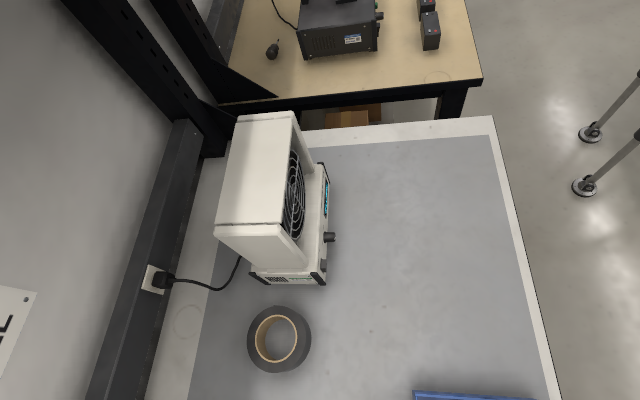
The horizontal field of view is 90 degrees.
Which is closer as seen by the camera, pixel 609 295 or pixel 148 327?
pixel 148 327

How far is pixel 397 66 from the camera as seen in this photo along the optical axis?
90.3 centimetres

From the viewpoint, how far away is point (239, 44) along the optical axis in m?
1.088

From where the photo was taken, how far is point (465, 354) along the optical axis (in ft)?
1.847

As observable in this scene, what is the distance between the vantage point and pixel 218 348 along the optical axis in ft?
2.131

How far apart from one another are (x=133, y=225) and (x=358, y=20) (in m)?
0.757

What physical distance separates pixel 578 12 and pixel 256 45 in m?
2.107

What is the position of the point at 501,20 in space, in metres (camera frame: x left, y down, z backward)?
(-1.170, -1.157, -2.049)

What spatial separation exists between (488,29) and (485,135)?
173.5 cm

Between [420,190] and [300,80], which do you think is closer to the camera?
[420,190]

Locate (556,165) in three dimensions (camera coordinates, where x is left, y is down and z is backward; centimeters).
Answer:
(-115.4, -16.8, -155.1)

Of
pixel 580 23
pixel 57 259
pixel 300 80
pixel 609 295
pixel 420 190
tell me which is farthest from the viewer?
pixel 580 23

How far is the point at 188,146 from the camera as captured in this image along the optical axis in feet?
2.375

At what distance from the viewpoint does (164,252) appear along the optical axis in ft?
2.069

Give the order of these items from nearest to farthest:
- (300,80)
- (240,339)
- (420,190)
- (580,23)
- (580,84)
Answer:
1. (240,339)
2. (420,190)
3. (300,80)
4. (580,84)
5. (580,23)

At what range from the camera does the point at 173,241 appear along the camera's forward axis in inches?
25.94

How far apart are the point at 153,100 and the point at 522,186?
1.593 meters

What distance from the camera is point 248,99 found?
95.2 cm

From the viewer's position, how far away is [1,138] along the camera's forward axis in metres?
0.436

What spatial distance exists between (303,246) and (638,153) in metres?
1.803

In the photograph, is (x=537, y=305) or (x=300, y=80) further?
(x=300, y=80)

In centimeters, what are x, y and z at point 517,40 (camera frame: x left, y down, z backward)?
(-121.1, -97.8, -195.0)

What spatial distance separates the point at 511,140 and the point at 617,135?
0.471 metres
